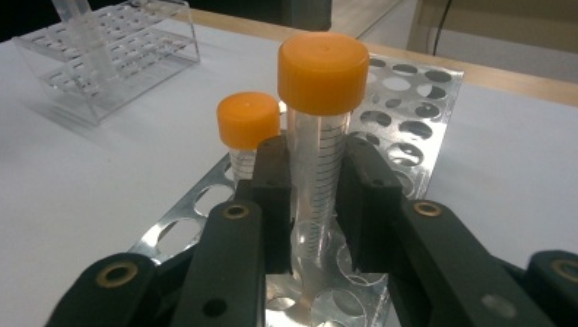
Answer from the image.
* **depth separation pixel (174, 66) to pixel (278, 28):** 149 mm
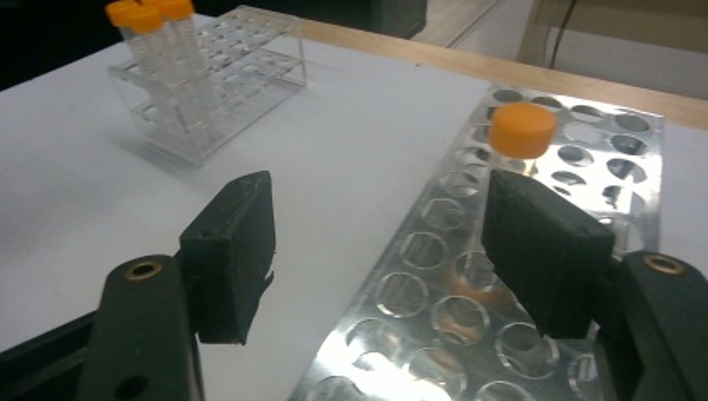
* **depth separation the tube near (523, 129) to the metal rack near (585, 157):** 71 mm
